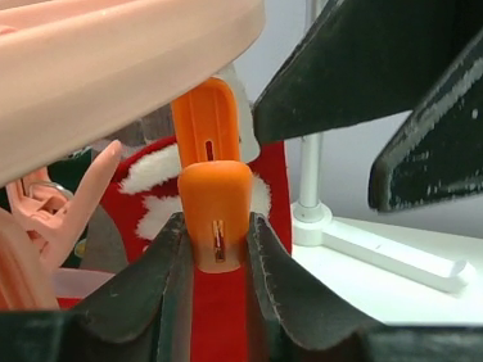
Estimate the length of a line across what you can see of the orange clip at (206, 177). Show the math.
Actual span ≈ 1.8 cm
Edges: (179, 183), (248, 169)
Span in the image = √((248 − 179)² + (183 − 169)²) = 70 px
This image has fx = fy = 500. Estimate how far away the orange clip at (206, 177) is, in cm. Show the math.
Distance = focal length × actual span ÷ span in the image = 500 × 1.8 ÷ 70 = 12.9 cm
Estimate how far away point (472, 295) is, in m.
0.51
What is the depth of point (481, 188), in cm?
11.6
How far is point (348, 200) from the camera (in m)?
0.65
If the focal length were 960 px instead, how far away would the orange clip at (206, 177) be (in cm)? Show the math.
Distance = focal length × actual span ÷ span in the image = 960 × 1.8 ÷ 70 = 24.7 cm
